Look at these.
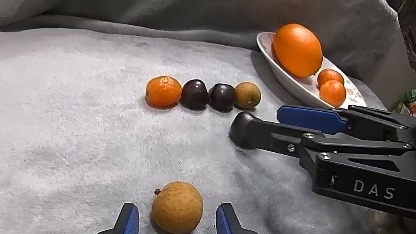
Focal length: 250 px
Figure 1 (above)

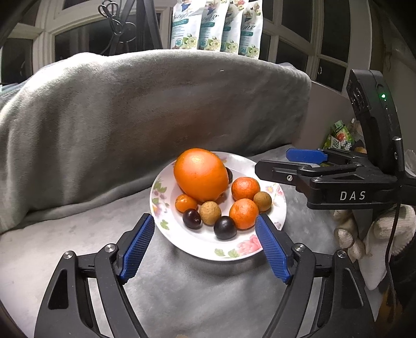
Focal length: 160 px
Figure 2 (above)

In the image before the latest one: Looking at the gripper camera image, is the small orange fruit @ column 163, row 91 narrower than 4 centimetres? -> yes
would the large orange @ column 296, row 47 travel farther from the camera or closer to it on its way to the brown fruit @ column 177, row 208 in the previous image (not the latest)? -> closer
